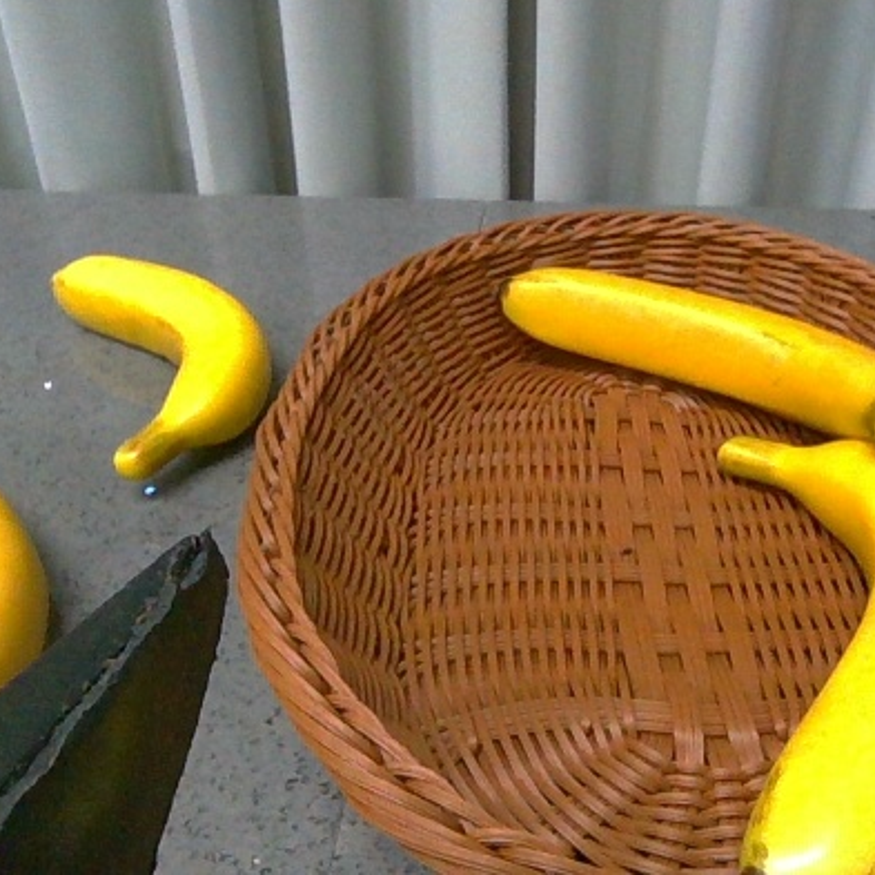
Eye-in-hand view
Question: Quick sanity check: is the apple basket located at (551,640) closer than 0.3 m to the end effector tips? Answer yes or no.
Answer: Yes

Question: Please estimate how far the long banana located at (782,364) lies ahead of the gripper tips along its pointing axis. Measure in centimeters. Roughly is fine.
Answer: 22 cm

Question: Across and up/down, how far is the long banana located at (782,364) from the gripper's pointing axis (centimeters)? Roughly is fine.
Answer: 11 cm right, 11 cm down

